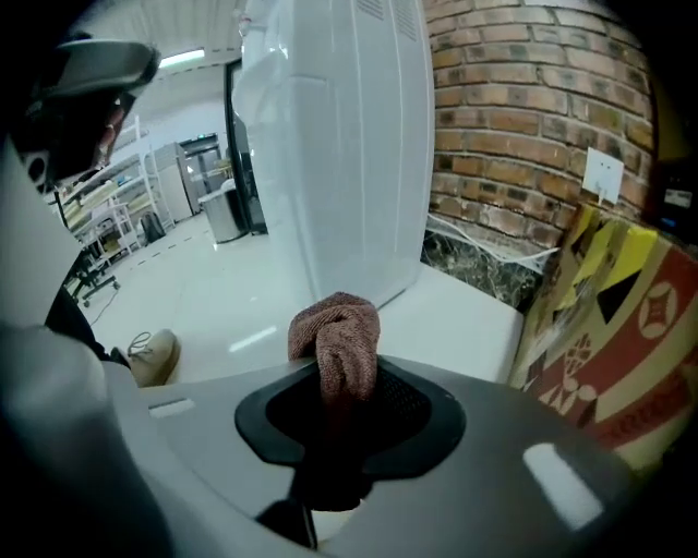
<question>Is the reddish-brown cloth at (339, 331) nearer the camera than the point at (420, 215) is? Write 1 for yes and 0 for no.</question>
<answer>1</answer>
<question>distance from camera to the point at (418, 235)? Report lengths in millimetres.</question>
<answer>About 352 mm from the camera.</answer>
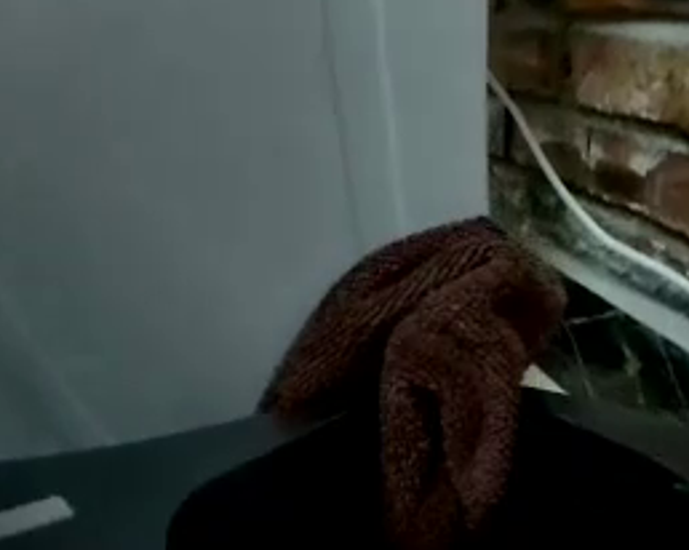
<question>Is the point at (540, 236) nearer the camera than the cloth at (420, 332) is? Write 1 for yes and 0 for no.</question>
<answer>0</answer>
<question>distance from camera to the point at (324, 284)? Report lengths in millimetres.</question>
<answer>About 109 mm from the camera.</answer>
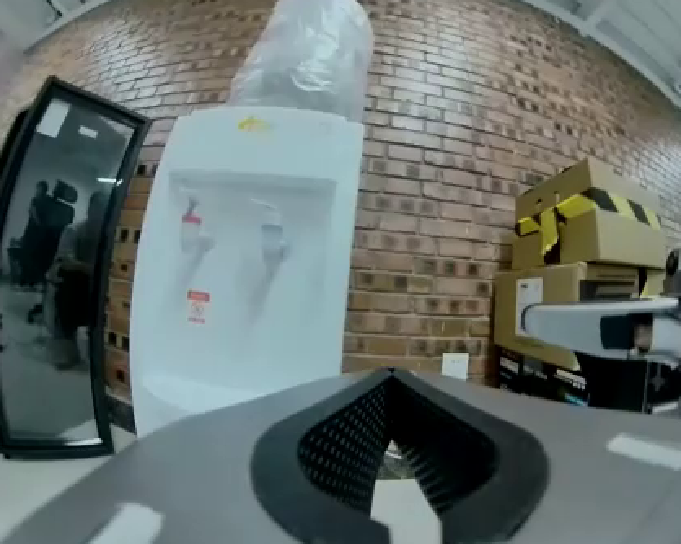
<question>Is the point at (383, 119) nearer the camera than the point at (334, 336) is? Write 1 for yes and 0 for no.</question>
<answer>0</answer>
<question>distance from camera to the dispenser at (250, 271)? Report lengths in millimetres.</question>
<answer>About 330 mm from the camera.</answer>
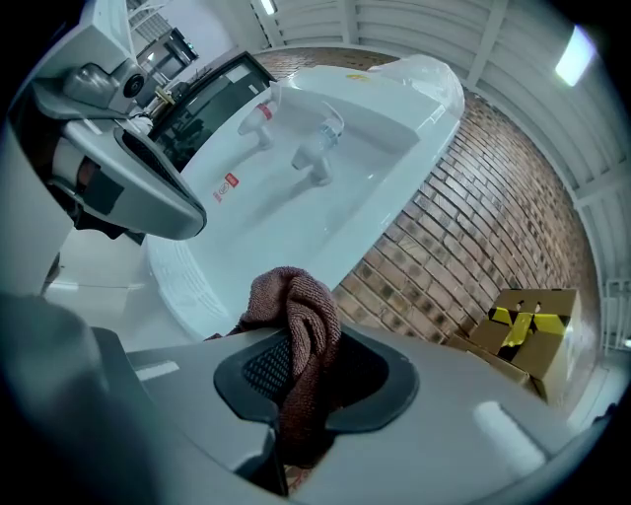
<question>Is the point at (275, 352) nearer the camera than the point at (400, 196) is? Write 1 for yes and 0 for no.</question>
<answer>1</answer>
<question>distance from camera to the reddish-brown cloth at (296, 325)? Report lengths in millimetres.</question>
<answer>About 80 mm from the camera.</answer>
